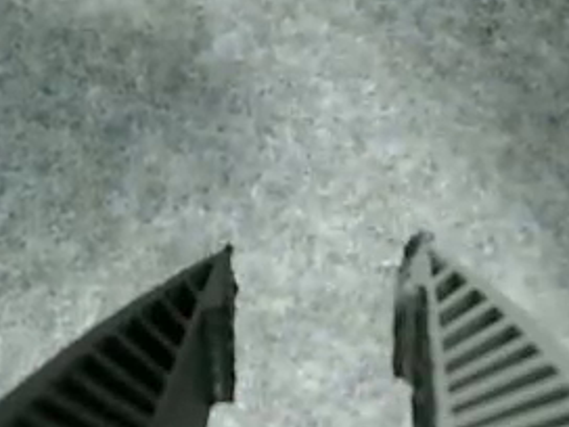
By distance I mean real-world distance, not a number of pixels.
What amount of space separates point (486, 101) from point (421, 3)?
0.022 meters

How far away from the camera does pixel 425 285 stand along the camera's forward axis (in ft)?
0.398

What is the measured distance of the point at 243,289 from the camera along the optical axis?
0.174 m

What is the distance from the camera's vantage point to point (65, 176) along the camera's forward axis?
17.8cm

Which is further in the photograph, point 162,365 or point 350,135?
point 350,135

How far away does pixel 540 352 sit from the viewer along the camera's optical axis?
107mm

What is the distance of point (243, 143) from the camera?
0.578ft

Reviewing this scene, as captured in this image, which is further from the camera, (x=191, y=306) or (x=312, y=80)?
(x=312, y=80)

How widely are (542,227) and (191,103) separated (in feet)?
0.225

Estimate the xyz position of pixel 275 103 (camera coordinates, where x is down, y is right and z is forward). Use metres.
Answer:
(-0.021, -0.002, 0.176)

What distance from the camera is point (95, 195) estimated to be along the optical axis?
17.7 centimetres

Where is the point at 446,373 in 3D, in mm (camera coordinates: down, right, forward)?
(17, 18, 105)

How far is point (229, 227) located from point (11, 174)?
0.043 meters

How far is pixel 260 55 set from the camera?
0.177m

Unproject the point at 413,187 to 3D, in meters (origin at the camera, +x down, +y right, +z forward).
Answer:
(-0.005, 0.024, 0.174)

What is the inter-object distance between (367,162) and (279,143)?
17 millimetres

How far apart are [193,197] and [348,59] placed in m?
0.039

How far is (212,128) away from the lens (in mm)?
177

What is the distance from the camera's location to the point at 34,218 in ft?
0.582

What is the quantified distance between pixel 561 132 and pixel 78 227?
0.299ft

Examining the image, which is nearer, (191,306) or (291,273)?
(191,306)
